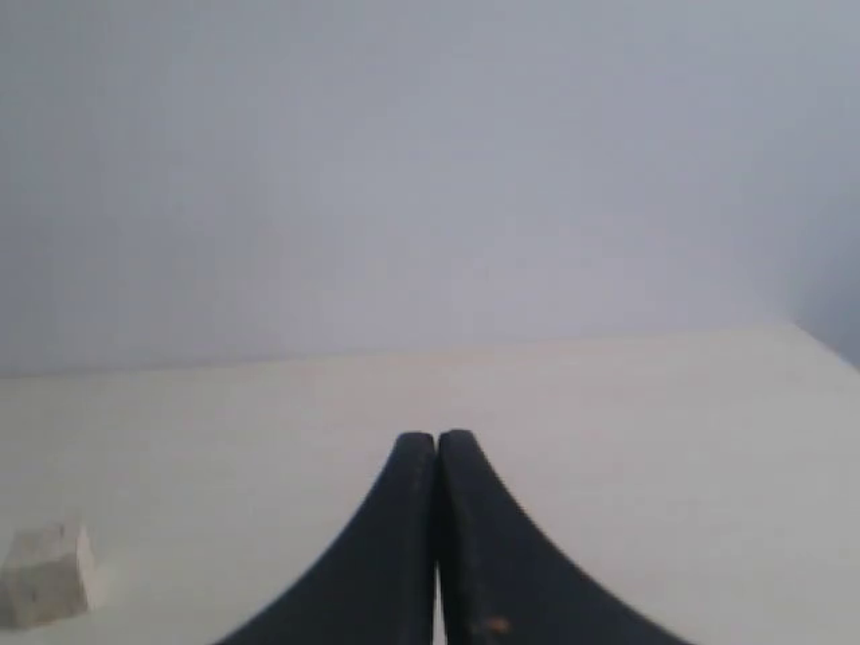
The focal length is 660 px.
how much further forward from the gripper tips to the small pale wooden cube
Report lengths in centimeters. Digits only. 21.5
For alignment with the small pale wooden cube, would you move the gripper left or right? left
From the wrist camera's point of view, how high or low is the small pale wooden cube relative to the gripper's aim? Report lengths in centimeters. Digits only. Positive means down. 21.4
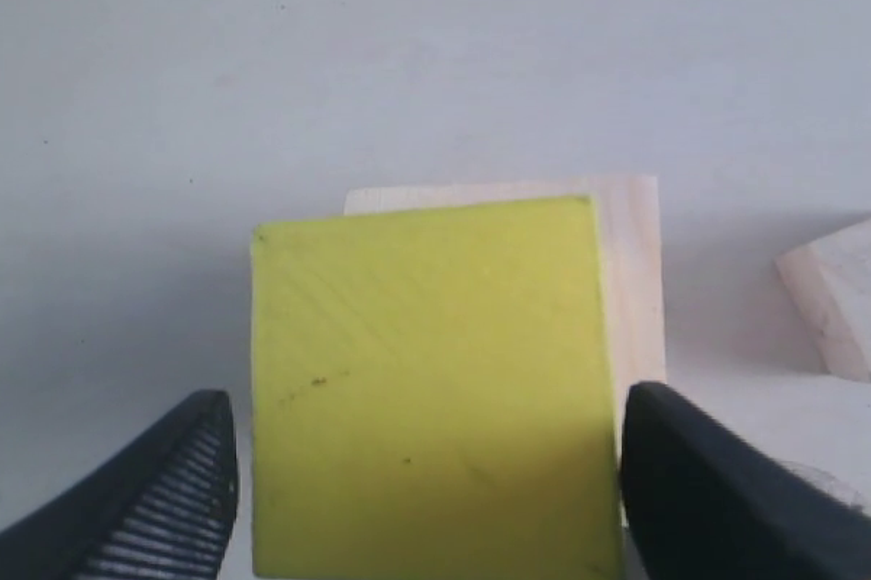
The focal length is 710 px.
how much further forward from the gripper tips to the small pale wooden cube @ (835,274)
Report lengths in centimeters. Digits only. 7.4
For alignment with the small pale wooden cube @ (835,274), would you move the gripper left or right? right
